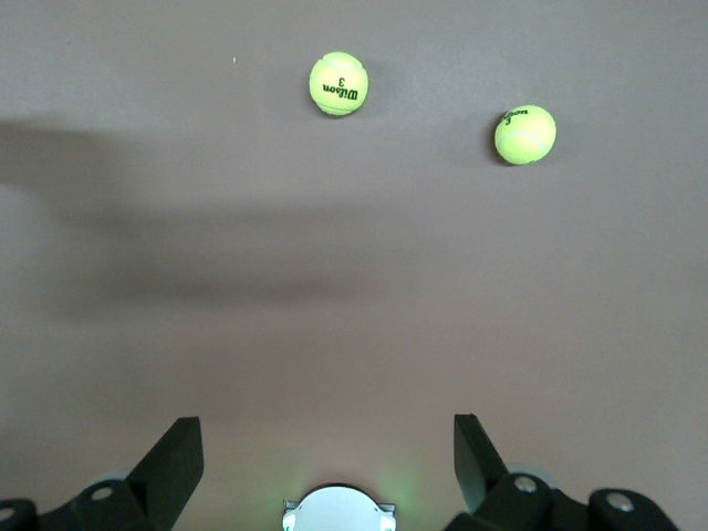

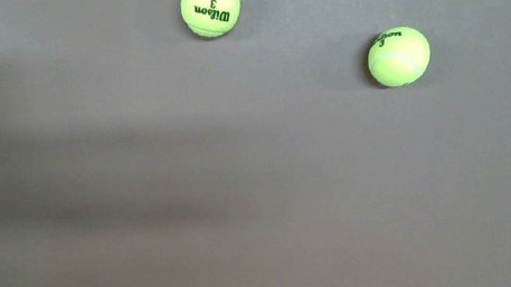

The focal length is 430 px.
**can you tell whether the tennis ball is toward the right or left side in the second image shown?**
right

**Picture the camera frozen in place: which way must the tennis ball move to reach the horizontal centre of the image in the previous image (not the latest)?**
left

